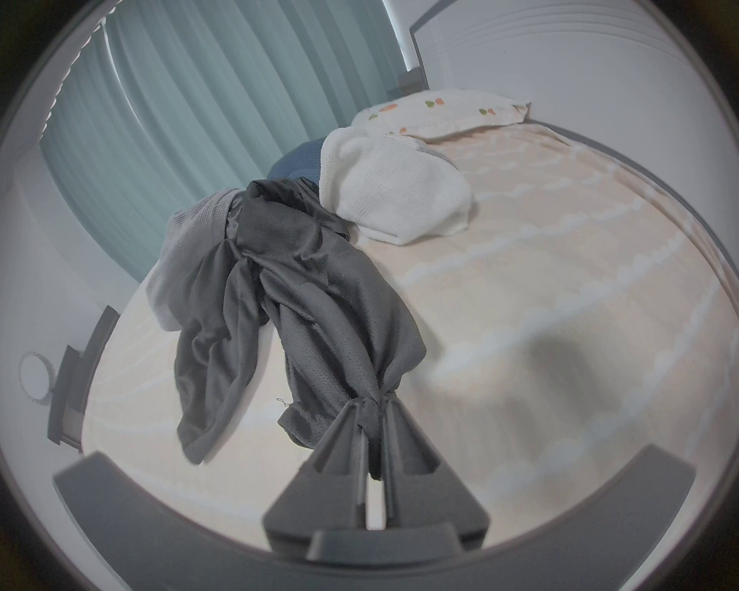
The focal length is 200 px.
### Could you figure out which of the point at (276,315) and the point at (496,458) is farther away?
the point at (276,315)

### Please tell me the depth of the point at (243,287) as seen from the camera. In inches, please.
6.8 inches

### If I drew a straight line from the point at (496,458) to the point at (243,287), how long would it be (inches)?
9.0 inches

### When you look at this photo, can you tell me which of the two, the point at (236,382) or the point at (318,385), is positioned farther away from the camera that took it?
the point at (236,382)

### Depth reading at the point at (469,358) (inches)?
4.3 inches

